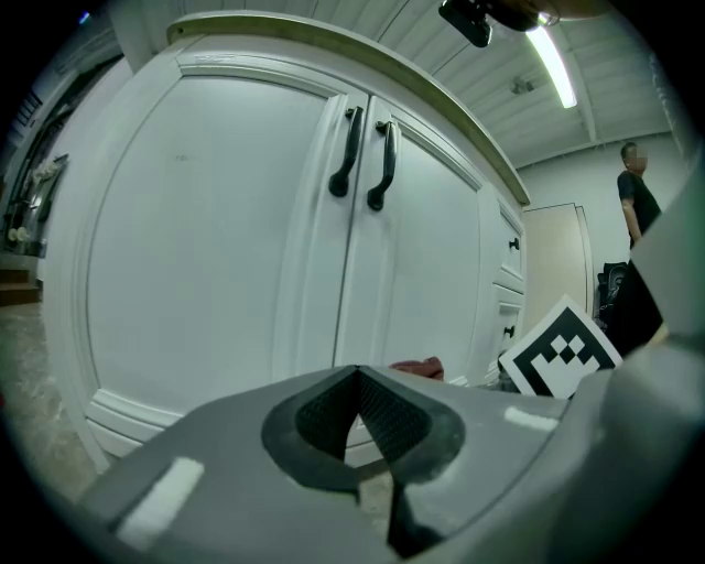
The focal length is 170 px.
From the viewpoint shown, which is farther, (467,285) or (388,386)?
(467,285)

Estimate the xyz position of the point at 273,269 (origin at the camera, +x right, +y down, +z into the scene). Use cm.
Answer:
(-6.1, -1.1, 11.8)

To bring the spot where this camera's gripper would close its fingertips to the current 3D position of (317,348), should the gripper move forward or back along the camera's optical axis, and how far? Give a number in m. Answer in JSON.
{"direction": "forward", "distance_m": 0.021}

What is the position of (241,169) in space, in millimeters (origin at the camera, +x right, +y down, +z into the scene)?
(-92, -94, 104)

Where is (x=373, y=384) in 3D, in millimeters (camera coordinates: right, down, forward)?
(12, 59, 88)

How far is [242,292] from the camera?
0.11 metres

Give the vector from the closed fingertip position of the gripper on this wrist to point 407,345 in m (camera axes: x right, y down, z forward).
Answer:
(0.051, 0.016, 0.065)

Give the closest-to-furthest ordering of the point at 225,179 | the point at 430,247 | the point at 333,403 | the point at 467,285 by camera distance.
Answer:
the point at 333,403, the point at 225,179, the point at 430,247, the point at 467,285

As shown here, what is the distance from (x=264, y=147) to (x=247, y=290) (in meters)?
0.12

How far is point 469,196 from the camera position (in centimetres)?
23.9

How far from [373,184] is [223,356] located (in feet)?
0.66

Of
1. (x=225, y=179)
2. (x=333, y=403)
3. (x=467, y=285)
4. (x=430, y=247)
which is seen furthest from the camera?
(x=467, y=285)

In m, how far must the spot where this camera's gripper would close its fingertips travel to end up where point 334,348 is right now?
0.04

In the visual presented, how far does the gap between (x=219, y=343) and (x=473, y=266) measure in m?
0.33

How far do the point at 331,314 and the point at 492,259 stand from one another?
32.2cm

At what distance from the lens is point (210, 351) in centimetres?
9.7

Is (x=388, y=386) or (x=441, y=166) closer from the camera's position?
(x=388, y=386)

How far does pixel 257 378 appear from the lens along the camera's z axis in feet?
0.36

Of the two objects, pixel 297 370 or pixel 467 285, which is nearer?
pixel 297 370

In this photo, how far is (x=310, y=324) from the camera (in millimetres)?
128

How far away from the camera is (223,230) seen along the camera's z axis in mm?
102

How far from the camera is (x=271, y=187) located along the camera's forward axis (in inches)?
4.56

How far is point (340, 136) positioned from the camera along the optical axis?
5.39 inches

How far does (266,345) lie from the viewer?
4.53 inches

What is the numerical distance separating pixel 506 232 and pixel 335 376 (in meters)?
0.48

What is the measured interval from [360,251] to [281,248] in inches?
2.63

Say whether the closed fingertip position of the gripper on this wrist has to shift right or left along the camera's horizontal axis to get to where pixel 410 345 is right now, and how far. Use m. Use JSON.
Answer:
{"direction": "right", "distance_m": 0.056}
